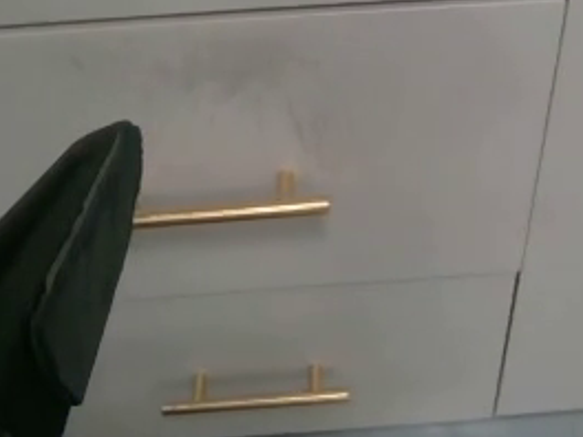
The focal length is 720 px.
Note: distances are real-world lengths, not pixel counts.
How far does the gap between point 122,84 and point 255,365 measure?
0.977 ft

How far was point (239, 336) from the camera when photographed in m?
0.566

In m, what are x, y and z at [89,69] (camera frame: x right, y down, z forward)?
(-0.100, -0.075, 0.370)

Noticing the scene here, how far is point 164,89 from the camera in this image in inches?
14.94

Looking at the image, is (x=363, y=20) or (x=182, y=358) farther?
(x=182, y=358)

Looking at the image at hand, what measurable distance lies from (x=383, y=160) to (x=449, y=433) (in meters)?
0.429

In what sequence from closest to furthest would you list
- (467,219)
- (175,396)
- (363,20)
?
1. (363,20)
2. (467,219)
3. (175,396)

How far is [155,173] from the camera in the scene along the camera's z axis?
42.8cm

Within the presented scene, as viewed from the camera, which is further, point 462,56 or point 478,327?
point 478,327

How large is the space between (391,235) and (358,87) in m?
0.131

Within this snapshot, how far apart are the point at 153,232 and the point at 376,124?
6.40 inches

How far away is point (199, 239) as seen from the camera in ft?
1.558

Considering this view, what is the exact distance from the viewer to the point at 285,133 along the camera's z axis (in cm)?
40.5

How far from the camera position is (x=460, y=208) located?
457 mm

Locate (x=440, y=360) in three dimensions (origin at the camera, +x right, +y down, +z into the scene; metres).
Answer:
(0.126, 0.120, 0.605)

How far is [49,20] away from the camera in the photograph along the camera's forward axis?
1.142 ft

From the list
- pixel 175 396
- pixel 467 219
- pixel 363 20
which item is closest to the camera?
pixel 363 20

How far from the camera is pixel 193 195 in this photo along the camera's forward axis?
1.453 ft

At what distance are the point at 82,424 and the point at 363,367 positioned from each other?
260 millimetres

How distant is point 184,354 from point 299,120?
0.260m

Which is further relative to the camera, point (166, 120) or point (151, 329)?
point (151, 329)

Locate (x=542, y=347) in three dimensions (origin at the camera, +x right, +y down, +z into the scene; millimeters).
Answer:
(212, 109, 596)

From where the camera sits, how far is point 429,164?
0.426 metres
